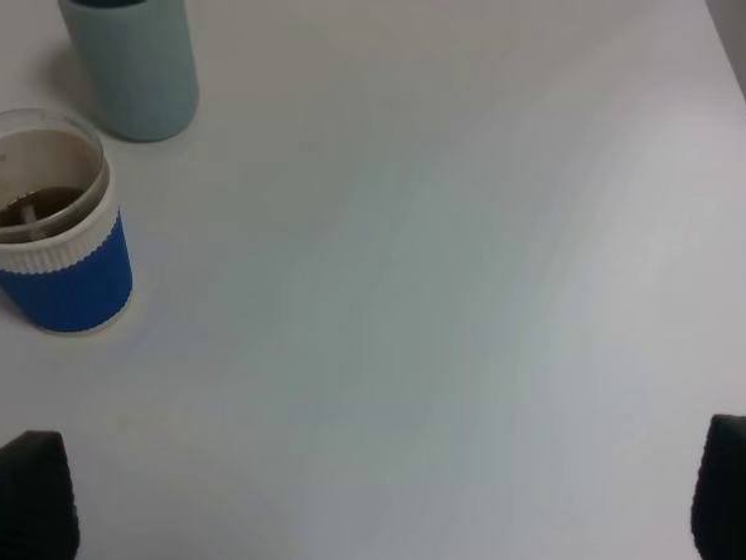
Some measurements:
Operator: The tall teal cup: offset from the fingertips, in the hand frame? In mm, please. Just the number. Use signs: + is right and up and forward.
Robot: (-125, 45, 325)
